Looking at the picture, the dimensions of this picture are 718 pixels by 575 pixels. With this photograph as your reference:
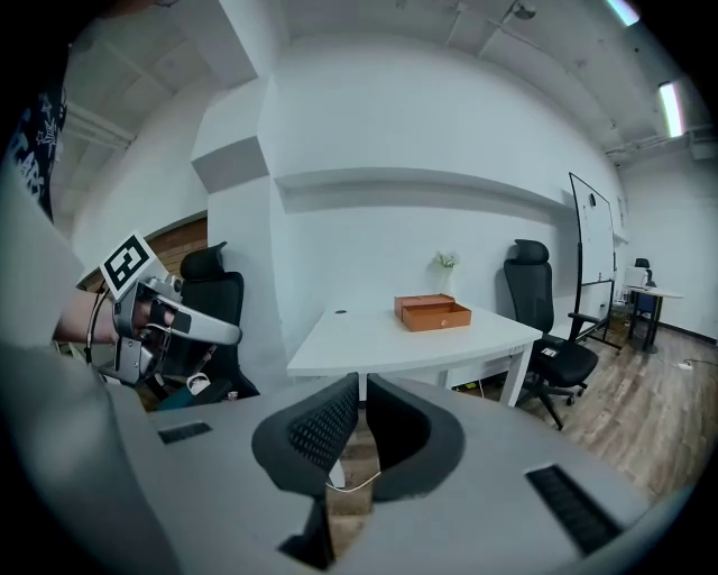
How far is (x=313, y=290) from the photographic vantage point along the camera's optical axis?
3.401ft

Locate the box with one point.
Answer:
(432, 311)

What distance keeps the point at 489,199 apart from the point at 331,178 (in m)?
1.18

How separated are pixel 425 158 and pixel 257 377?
5.400 feet

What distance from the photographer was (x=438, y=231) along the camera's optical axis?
3.414 feet

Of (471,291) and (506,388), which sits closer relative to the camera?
(506,388)

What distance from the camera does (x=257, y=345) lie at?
33.54 inches

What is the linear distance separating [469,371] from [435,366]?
1.22m

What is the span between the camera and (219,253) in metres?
0.67

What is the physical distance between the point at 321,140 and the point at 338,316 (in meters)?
0.96

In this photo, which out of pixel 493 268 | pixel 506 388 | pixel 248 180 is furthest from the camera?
pixel 493 268

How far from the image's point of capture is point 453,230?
1.05m

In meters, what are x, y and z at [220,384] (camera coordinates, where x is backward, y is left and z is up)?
(-0.458, 0.506, -0.344)

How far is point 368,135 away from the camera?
2.479ft

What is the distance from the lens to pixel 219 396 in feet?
1.34

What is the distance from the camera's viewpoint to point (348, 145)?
0.76 meters

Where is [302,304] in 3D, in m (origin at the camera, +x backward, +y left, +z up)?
(-1.044, 0.373, -0.099)

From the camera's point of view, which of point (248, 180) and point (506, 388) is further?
point (248, 180)
